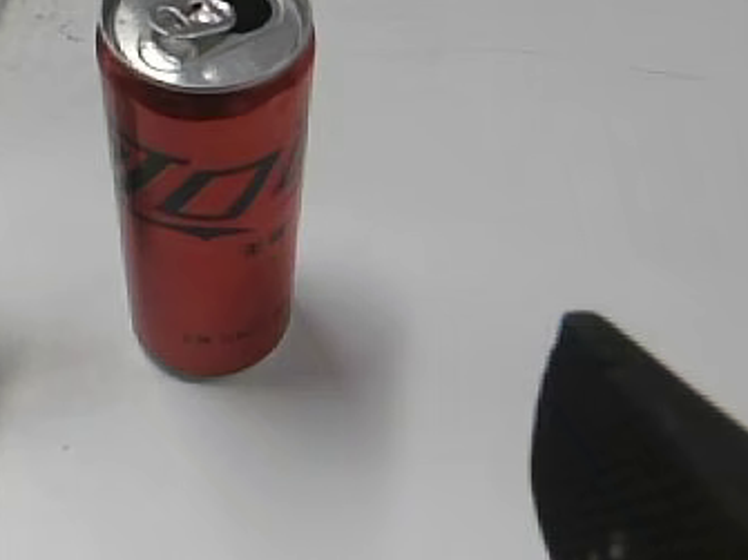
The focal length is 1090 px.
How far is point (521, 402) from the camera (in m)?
0.344
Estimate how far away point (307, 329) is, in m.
0.359
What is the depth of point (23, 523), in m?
0.314
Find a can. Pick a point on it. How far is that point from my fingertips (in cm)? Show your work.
Where the fingertips would meet: pixel (266, 411), depth ≈ 12.1 cm
Can: pixel (206, 161), depth ≈ 25.8 cm
Forward = object depth − fingertip depth = 25.8 − 12.1 = 13.7 cm
Right of the fingertips ≈ -1.5 cm
Down from the fingertips ≈ -3.0 cm
Straight-line distance = √(forward² + right² + down²) = √(13.7² + (-1.5)² + (-3.0)²) = 14.1 cm
